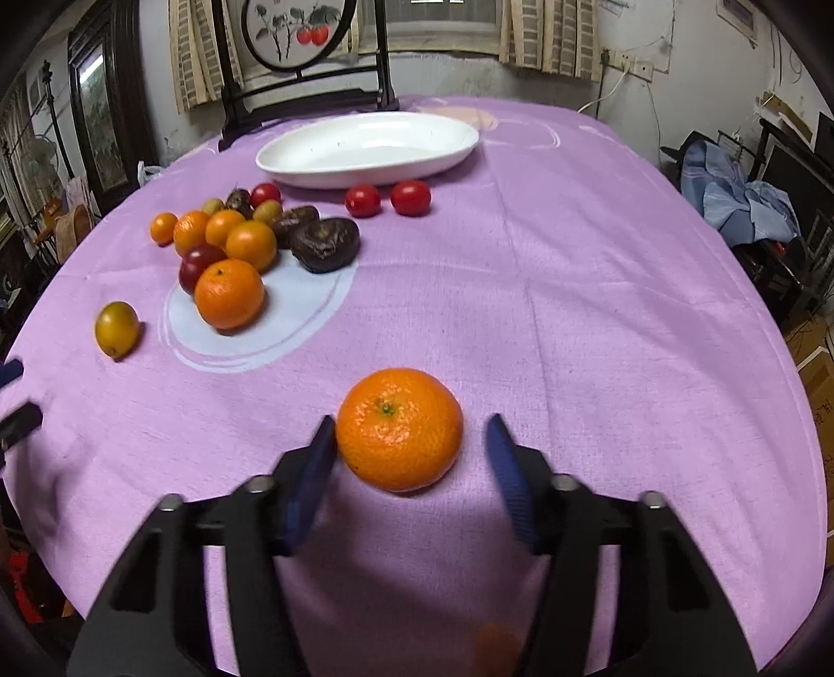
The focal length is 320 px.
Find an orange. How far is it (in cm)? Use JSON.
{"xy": [397, 422], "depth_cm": 9.8}
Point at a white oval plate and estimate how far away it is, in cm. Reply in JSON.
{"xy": [380, 149], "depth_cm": 34.7}
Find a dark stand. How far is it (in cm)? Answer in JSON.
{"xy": [241, 121], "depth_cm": 50.4}
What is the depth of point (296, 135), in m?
0.35
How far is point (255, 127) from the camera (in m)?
0.55
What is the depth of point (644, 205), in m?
0.25
